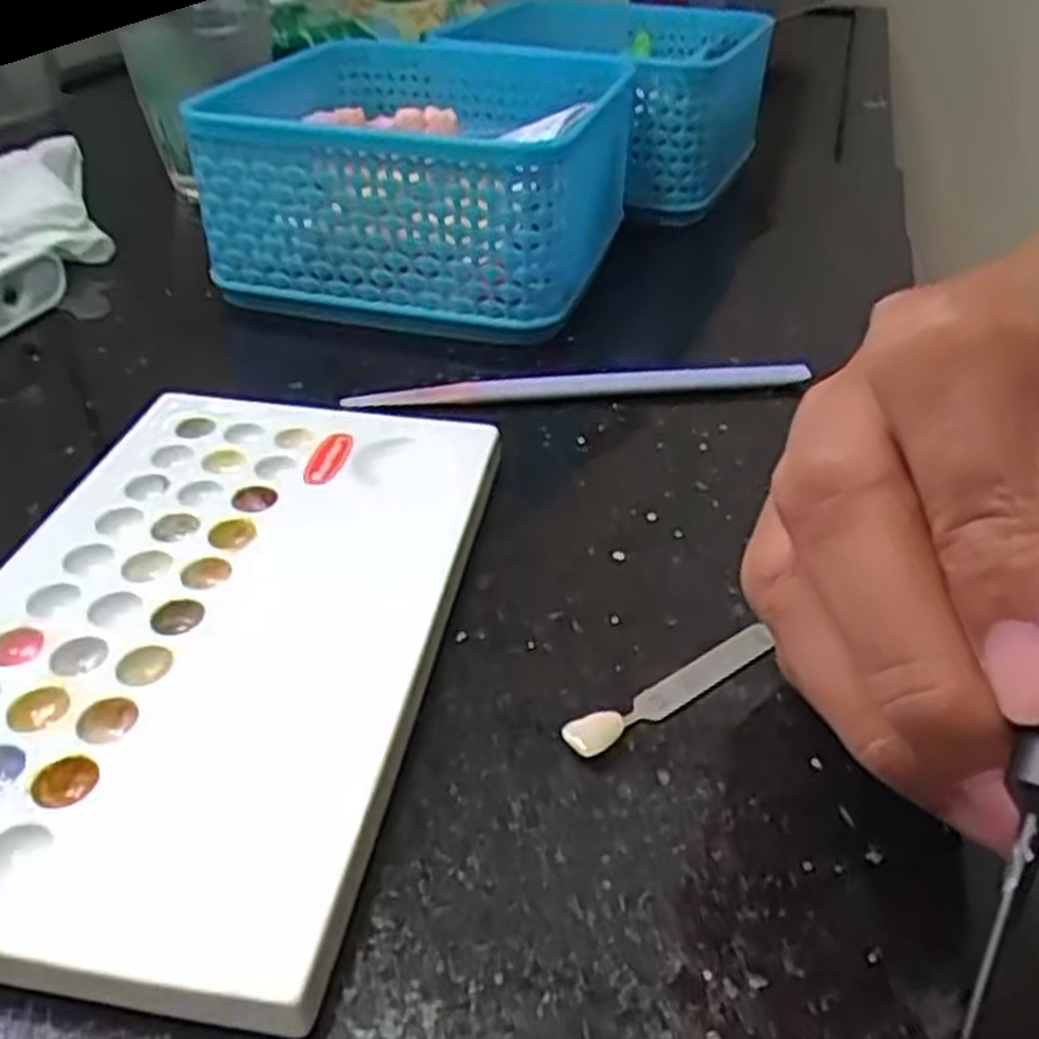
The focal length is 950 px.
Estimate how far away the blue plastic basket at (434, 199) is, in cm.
35.6
